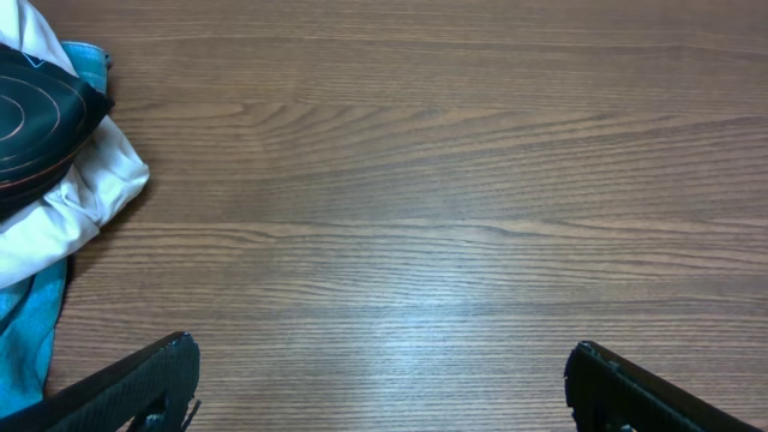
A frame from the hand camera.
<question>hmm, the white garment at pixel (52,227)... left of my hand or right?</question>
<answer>It's left for the white garment at pixel (52,227).</answer>
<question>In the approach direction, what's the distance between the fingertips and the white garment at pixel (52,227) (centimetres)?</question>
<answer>Around 14.9 centimetres to go.</answer>
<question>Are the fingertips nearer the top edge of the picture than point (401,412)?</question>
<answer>Yes.</answer>
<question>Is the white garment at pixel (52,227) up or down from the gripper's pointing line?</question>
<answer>It's down in the gripper's frame.</answer>
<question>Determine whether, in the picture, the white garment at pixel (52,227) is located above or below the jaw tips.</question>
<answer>The white garment at pixel (52,227) appears above the jaw tips in the picture.</answer>
